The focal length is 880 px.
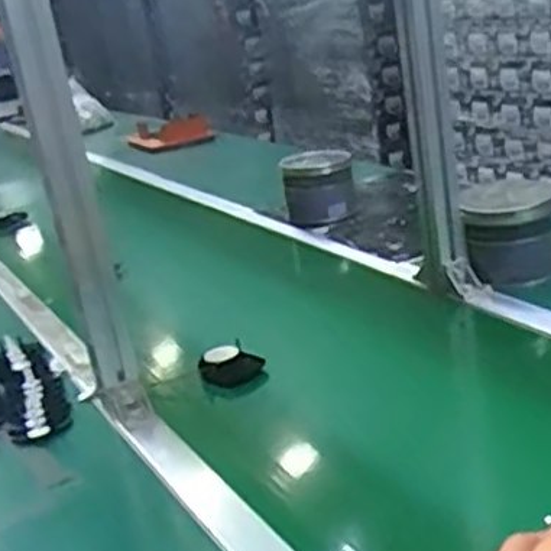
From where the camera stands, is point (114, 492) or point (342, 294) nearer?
point (114, 492)

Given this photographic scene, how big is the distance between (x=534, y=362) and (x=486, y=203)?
0.243 metres

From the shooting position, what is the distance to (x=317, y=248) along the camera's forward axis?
152.3 cm

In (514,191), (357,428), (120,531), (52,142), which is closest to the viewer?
(120,531)

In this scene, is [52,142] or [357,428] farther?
[357,428]

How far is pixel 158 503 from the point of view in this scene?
774 mm

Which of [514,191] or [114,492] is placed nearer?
[114,492]

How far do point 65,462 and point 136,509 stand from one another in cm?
15.1

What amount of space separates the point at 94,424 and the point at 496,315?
514mm

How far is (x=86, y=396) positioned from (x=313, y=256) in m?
0.646

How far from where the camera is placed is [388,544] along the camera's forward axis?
6.340 feet

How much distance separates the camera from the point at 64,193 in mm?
958

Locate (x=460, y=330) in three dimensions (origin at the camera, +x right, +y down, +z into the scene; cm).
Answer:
(24.4, 7.3, 113.9)

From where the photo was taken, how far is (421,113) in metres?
1.057

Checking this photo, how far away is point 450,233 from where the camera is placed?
44.07 inches

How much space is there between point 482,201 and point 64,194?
0.516m

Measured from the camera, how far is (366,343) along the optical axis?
66.53 inches

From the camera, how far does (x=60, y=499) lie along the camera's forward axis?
0.832 metres

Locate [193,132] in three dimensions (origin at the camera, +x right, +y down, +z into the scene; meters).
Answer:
(-0.213, -0.375, 2.339)

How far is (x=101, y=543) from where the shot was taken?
742 millimetres

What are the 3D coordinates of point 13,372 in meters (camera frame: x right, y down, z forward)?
(-0.307, 0.115, 1.072)

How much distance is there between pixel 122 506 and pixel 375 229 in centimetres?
83.7

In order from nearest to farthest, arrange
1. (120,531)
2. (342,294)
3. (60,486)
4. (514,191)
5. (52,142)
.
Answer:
(120,531)
(60,486)
(52,142)
(514,191)
(342,294)
